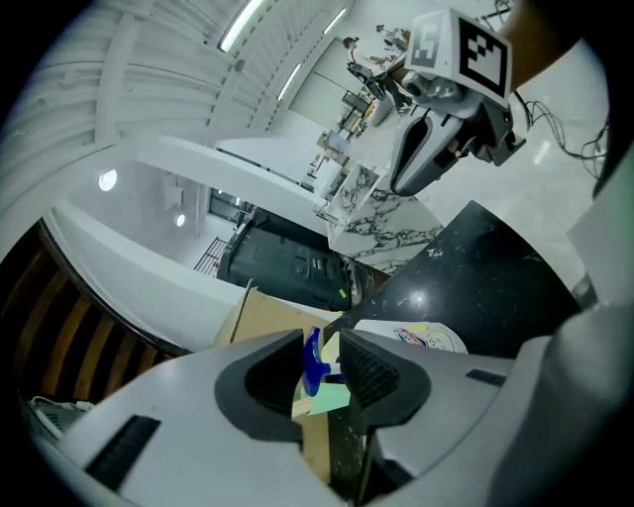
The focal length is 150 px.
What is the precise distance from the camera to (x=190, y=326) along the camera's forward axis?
2.454 feet

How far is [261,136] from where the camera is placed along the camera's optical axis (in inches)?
147.37

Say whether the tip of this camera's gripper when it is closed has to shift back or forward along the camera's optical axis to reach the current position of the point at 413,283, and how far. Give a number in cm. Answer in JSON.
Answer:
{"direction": "forward", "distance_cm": 13.6}

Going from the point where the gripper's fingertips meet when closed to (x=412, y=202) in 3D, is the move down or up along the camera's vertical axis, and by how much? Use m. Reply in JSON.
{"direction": "up", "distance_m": 0.298}

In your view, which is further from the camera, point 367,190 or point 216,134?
point 216,134

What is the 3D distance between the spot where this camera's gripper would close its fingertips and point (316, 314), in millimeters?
644

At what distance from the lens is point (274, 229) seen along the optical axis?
1.360 metres

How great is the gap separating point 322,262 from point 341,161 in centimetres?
424.7

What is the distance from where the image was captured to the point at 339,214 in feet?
3.215

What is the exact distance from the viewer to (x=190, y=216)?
4.784 meters

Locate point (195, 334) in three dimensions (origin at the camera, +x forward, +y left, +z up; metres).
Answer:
(0.849, 0.917, -0.595)

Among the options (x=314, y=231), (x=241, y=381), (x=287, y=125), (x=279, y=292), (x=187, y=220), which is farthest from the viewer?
(x=187, y=220)

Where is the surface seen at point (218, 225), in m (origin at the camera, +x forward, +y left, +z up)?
(5.646, 4.296, 1.243)

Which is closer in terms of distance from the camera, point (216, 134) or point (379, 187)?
point (379, 187)

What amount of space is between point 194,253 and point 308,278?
5652 millimetres

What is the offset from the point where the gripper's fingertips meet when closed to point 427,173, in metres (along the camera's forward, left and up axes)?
(0.014, -0.103, 0.137)

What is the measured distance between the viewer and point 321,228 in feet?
4.285

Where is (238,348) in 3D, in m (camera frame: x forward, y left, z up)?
(0.066, 0.042, -0.049)

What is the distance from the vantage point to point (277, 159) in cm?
474.4

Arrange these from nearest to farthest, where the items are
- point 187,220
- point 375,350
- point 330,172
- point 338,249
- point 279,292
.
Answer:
1. point 375,350
2. point 338,249
3. point 279,292
4. point 330,172
5. point 187,220

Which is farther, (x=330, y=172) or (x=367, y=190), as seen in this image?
(x=330, y=172)

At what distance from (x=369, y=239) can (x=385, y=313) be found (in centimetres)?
53.3

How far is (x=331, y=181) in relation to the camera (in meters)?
1.520

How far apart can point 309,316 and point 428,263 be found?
1.263ft

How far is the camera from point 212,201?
521.4 centimetres

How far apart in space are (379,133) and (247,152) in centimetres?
442.8

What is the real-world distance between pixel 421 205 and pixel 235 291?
94.8 cm
